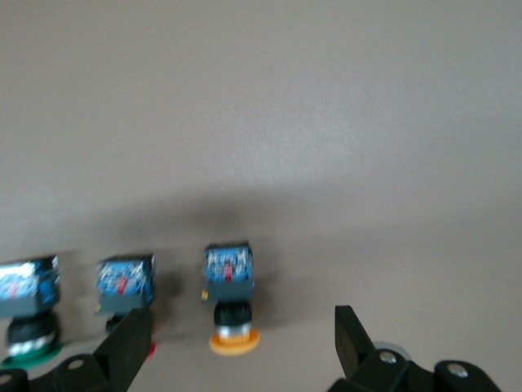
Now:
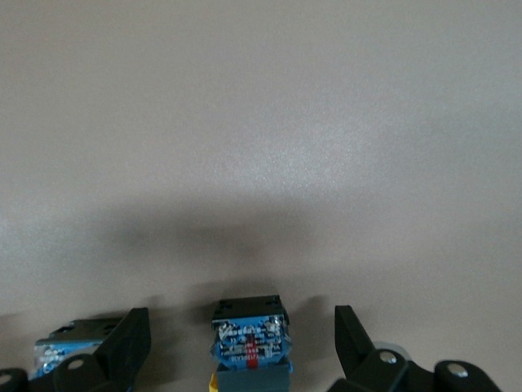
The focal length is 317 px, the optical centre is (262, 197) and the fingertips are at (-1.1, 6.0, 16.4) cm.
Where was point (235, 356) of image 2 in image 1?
[218, 274]
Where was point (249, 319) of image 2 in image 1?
[227, 250]
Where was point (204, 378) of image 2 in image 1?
[198, 292]
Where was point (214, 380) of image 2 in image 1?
[206, 288]
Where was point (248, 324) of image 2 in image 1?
[226, 254]
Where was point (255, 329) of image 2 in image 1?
[230, 257]
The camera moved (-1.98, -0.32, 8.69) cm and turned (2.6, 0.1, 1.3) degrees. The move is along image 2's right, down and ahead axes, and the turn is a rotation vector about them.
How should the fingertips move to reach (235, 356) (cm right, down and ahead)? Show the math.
Same point in image 1: (218, 274)
Lens distortion: small
With the camera's turn undone = (218, 274) rotated by (-2.6, -0.1, -1.3) degrees = (219, 290)
Parallax in y = 290 - 356 = -66 px
Pixels from centre = 290 - 197 = 93 px
Depth = (focal length * move down - pixels from centre * move ahead) / parallax = (317 * (-0.32) - 93 * 8.69) / (-66) = (-101.44 - 808.17) / (-66) = -909.61 / (-66) = 13.8 cm
Right of the camera = (x - centre x) * depth / focal length = (235 - 262) * 13.8 / 317 = -1.2 cm
Down from the camera = (y - centre y) * depth / focal length = (356 - 197) * 13.8 / 317 = 6.9 cm
Offset = (right, down, depth) - fingertips = (-1.2, 6.9, 13.8) - (-1.1, 6.0, 16.4) = (-0.1, 0.9, -2.6) cm
Between the fingers? maybe
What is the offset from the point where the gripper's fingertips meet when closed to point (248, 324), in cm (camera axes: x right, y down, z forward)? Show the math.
Same point in image 1: (226, 254)
Lens distortion: small
With the camera's turn undone = (226, 254) rotated by (-2.6, -0.1, -1.3) degrees = (227, 270)
Parallax in y = 270 - 324 = -54 px
Pixels from centre = 270 - 197 = 73 px
Depth = (focal length * move down - pixels from centre * move ahead) / parallax = (317 * (-0.32) - 73 * 8.69) / (-54) = (-101.44 - 634.37) / (-54) = -735.81 / (-54) = 13.6 cm
Right of the camera = (x - centre x) * depth / focal length = (248 - 262) * 13.6 / 317 = -0.6 cm
Down from the camera = (y - centre y) * depth / focal length = (324 - 197) * 13.6 / 317 = 5.4 cm
Offset = (right, down, depth) - fingertips = (-0.6, 5.4, 13.6) - (-1.1, 6.0, 16.4) = (0.5, -0.6, -2.8) cm
Between the fingers? maybe
